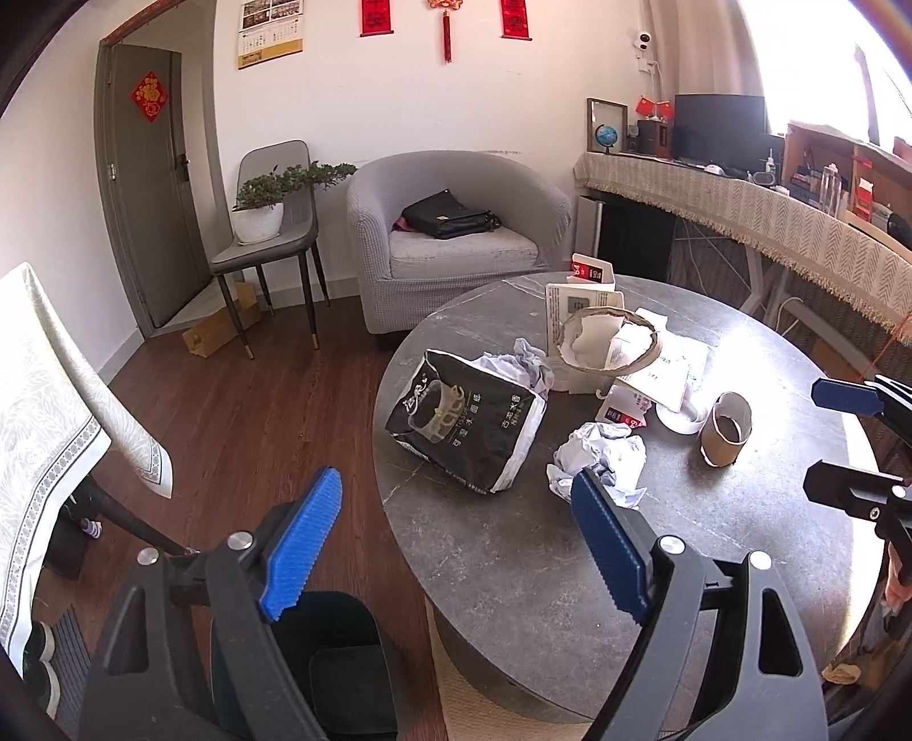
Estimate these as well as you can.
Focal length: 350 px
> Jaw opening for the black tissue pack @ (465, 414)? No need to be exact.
about 7 centimetres
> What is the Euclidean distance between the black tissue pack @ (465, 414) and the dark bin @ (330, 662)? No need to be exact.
about 60 centimetres
